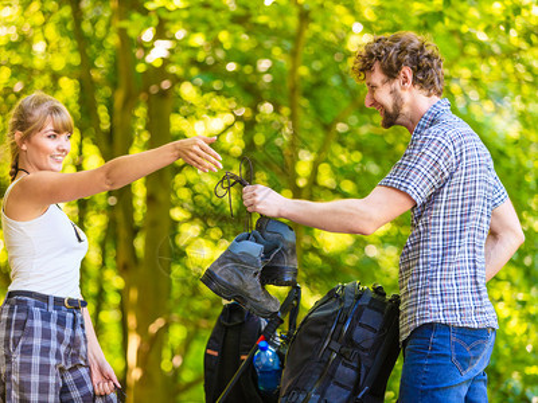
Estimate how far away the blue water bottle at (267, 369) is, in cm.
597.3
